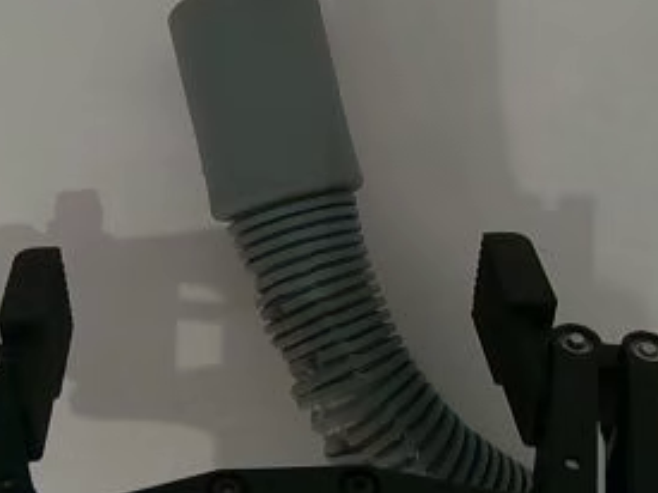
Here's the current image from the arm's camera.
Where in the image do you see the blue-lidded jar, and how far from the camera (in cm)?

I don't see the blue-lidded jar anywhere in the frame.

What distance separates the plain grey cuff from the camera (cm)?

The plain grey cuff is at a depth of 14.4 centimetres.

